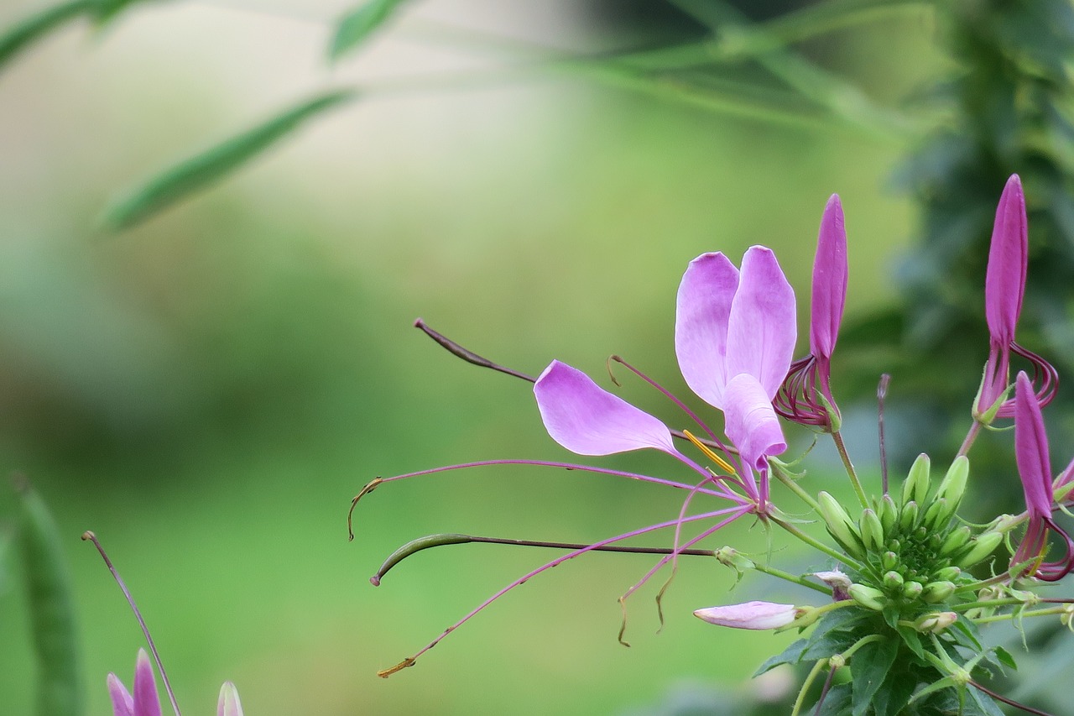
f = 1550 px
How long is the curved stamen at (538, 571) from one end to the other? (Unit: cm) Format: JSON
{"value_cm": 4.5}
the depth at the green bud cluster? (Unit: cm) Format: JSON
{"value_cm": 18.3}
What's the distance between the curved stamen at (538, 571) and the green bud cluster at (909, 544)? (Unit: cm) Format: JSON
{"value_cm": 4.4}
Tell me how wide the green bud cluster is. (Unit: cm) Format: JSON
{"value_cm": 1.9}
